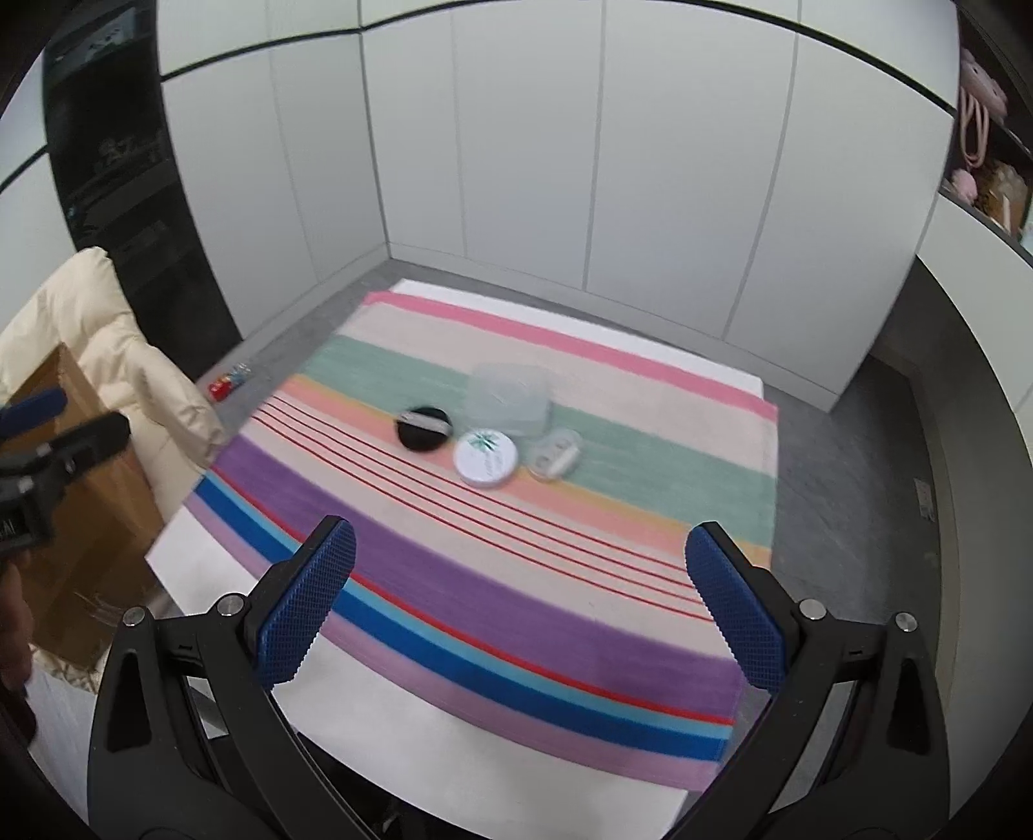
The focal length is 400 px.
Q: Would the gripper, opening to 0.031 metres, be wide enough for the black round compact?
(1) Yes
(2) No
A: (2) No
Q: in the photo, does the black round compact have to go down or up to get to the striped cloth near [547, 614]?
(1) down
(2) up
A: (1) down
